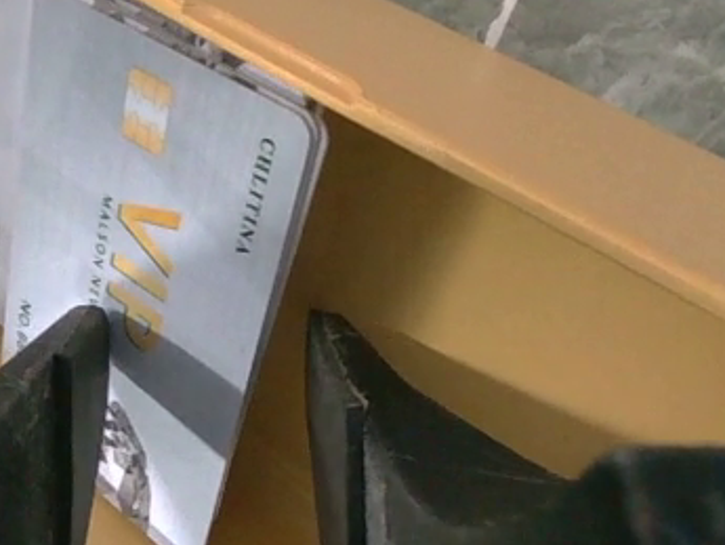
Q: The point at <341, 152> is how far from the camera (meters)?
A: 0.145 meters
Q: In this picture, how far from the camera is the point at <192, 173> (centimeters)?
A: 12.5 centimeters
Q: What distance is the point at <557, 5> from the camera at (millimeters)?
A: 125 millimeters
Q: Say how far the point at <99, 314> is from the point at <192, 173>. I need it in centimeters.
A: 3.0 centimeters
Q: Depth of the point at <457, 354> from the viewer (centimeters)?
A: 14.7 centimeters
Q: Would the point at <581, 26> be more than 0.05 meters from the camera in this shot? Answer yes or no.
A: yes
